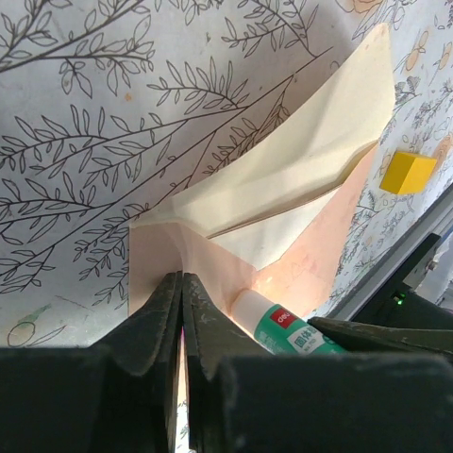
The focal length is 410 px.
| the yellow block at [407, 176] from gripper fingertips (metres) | 0.18 |
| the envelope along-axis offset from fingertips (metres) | 0.03 |
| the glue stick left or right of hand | right |
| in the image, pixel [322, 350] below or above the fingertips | below |
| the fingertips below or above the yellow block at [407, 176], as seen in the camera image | below |
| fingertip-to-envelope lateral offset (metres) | 0.03 to the right |
